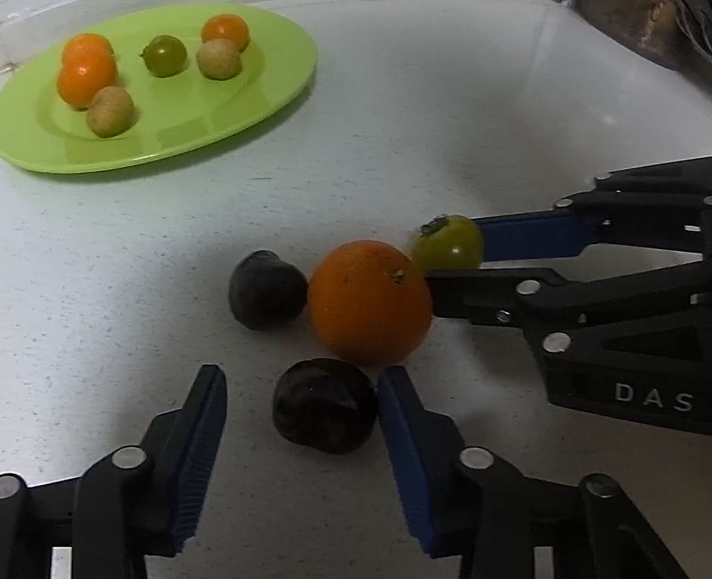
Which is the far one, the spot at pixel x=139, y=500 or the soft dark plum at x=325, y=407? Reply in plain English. The more distant is the soft dark plum at x=325, y=407.
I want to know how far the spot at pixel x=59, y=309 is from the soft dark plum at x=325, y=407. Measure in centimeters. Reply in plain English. Straight line: 11.3 cm.
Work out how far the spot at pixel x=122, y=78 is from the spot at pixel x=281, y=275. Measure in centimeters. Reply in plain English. approx 20.7 cm
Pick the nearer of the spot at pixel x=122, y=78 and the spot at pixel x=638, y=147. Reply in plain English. The spot at pixel x=122, y=78 is in front.
